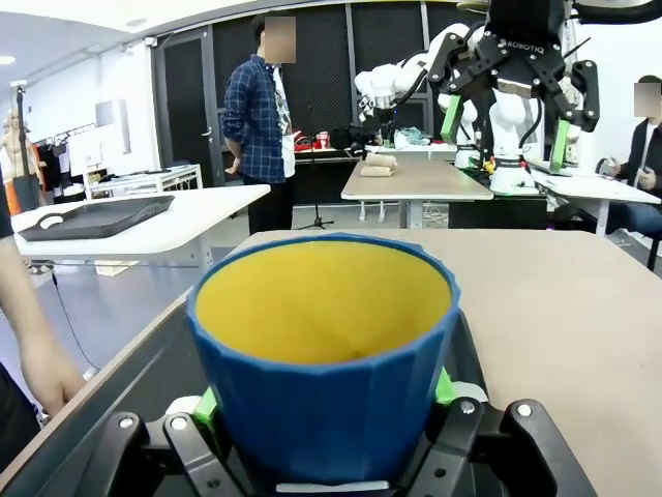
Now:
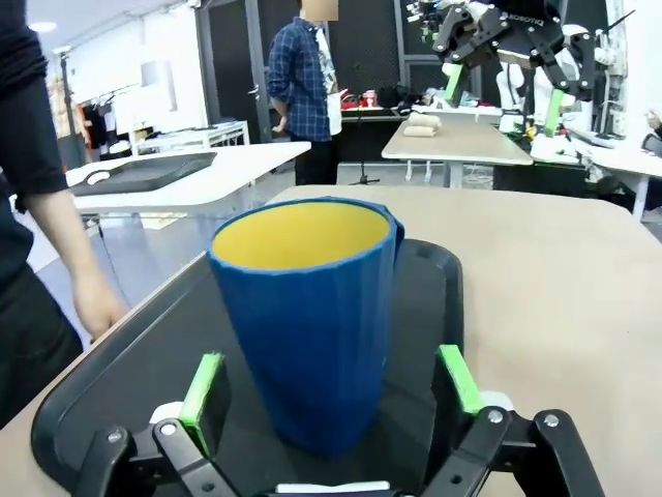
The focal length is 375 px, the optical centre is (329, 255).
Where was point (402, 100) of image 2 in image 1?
[355, 141]
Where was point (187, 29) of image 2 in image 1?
[142, 69]
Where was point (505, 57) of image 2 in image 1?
[505, 87]
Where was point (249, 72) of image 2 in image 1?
[203, 114]
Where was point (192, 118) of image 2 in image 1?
[145, 161]
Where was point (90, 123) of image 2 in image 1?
[44, 164]
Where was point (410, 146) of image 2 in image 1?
[367, 186]
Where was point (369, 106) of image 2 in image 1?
[322, 147]
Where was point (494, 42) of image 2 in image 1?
[494, 71]
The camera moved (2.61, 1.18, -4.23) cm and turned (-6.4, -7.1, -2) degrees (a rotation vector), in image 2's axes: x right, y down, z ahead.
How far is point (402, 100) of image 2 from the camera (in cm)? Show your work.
Same point in image 1: (355, 141)
Lens distortion: too large to triangulate
Depth by eye ≈ 392.4 cm
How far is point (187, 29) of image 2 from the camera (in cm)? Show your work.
Same point in image 1: (142, 69)
Lens distortion: too large to triangulate
Depth by eye ≈ 424.0 cm
